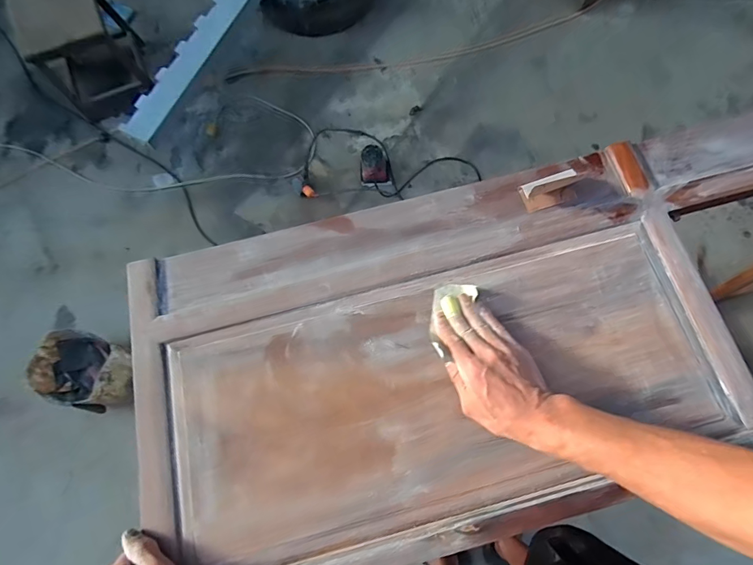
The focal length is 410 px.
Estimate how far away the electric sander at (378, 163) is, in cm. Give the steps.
Opposite edges: (375, 144), (375, 186)
True size ≈ 14.8 cm
Apparent size = 186 − 144 = 42 px
Depth = focal length × true size ÷ apparent size = 410 × 14.8 ÷ 42 = 144.5 cm
